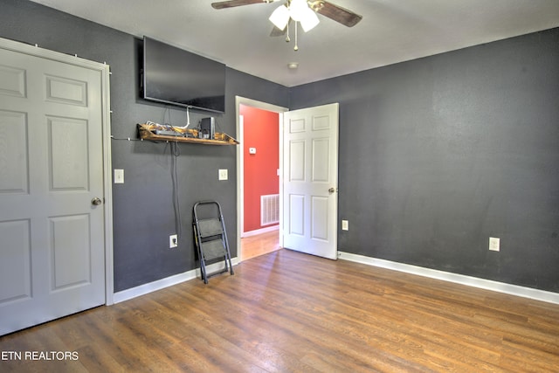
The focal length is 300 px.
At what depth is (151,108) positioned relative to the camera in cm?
286

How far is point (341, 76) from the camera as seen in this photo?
388 cm

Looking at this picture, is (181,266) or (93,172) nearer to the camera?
(93,172)

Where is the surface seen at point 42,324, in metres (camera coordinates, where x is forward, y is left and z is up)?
(2.25, 1.78, -1.03)

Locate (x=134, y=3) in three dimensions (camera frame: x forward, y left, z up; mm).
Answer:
(2178, 1052, 1327)

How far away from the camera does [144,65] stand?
8.76 feet

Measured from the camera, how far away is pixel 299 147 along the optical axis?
13.8ft

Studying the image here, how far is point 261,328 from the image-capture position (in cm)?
223

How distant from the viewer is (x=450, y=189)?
3137 millimetres

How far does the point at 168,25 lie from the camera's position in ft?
8.23

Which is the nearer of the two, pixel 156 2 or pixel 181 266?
pixel 156 2

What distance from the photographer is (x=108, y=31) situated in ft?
8.34

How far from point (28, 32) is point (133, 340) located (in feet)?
7.51

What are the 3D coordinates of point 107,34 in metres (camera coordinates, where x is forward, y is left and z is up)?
(2.54, 1.45, 1.28)

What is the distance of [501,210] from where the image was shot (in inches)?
113

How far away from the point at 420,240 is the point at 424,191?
1.79ft

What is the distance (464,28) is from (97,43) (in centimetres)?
308

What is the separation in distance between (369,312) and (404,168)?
5.60ft

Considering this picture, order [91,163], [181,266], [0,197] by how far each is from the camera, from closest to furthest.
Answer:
1. [0,197]
2. [91,163]
3. [181,266]

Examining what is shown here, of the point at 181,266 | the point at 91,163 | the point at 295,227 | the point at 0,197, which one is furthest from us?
the point at 295,227

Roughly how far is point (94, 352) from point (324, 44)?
3.07 metres

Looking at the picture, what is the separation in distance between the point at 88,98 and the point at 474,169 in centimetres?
356

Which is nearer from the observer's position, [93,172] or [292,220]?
[93,172]
